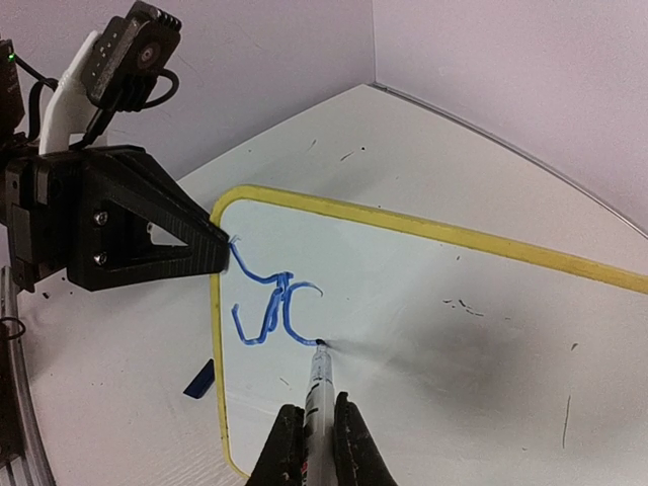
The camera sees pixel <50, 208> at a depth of 13 centimeters.
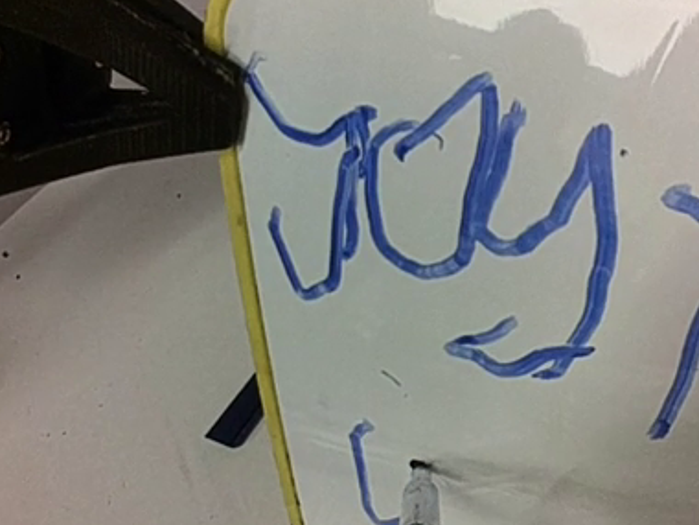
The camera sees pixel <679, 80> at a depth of 8 centimeters.
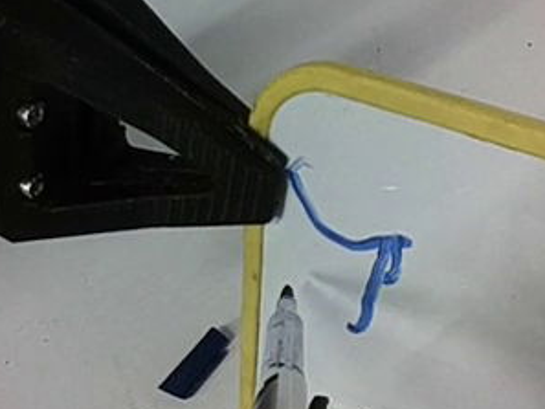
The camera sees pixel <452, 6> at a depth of 40 centimeters.
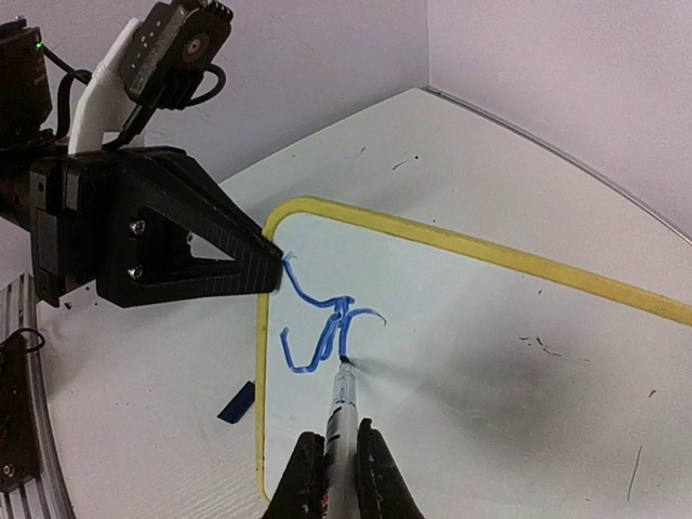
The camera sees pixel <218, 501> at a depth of 24 centimeters.
